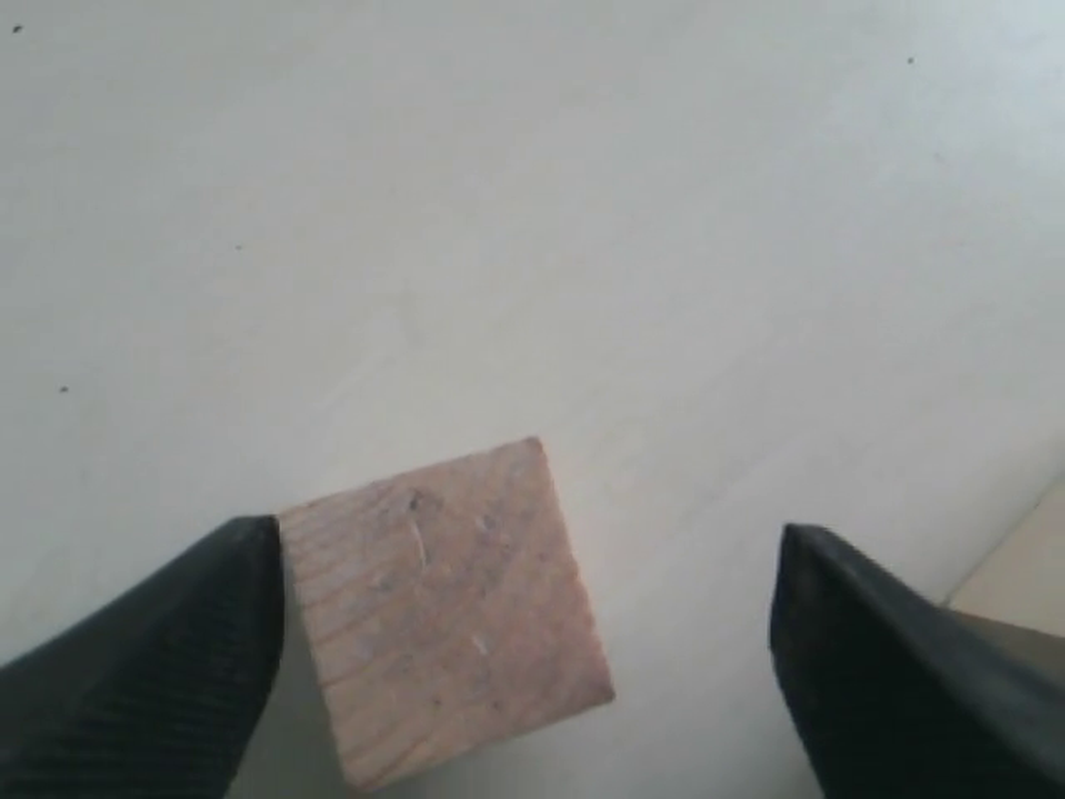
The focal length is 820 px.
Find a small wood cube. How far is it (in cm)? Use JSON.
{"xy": [441, 595], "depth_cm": 11.0}
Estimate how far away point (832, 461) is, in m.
0.16
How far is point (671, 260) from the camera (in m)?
0.17
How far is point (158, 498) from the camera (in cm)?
14.5
